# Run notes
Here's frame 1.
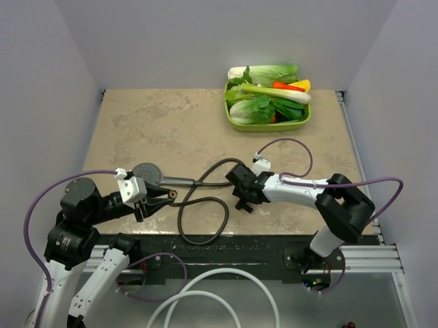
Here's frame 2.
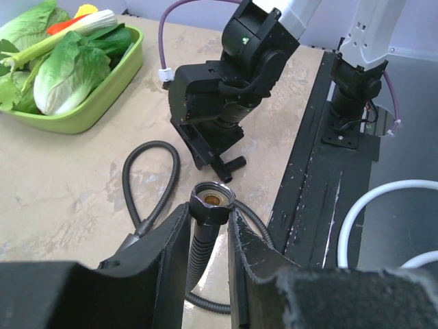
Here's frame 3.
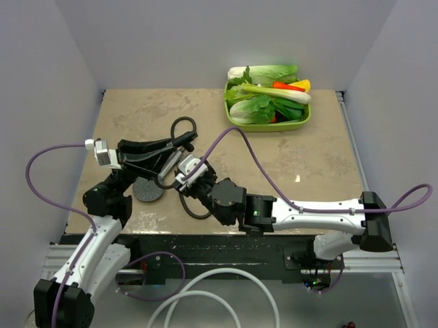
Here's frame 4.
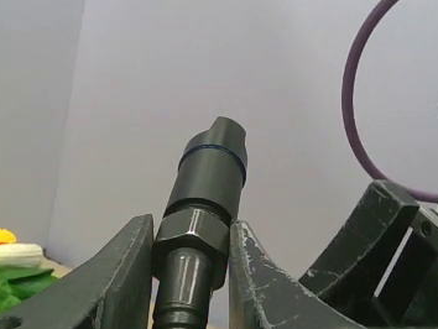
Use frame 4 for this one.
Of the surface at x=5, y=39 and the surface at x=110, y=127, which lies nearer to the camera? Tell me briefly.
Looks like the surface at x=5, y=39.
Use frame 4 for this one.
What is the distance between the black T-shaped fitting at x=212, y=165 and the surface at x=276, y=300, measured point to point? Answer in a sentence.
The distance is about 8.5cm.
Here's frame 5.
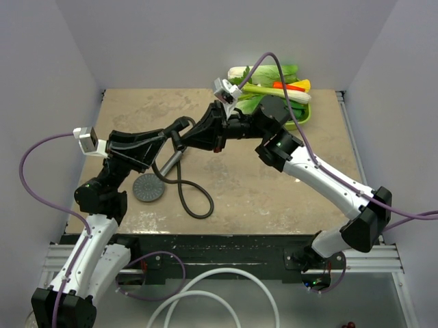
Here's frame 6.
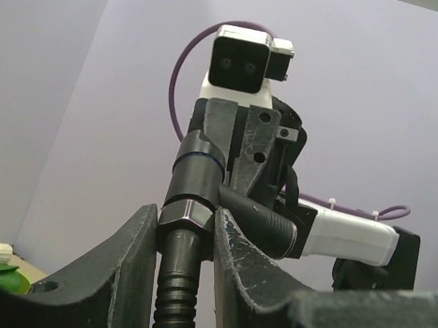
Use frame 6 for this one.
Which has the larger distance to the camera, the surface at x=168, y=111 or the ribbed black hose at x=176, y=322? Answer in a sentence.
The surface at x=168, y=111 is the farther one.
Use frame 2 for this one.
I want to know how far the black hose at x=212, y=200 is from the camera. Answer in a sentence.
The camera is 14.2cm from the black hose at x=212, y=200.
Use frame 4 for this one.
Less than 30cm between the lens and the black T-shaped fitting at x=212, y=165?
yes
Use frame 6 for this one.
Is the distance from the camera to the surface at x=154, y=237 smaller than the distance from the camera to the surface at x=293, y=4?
yes
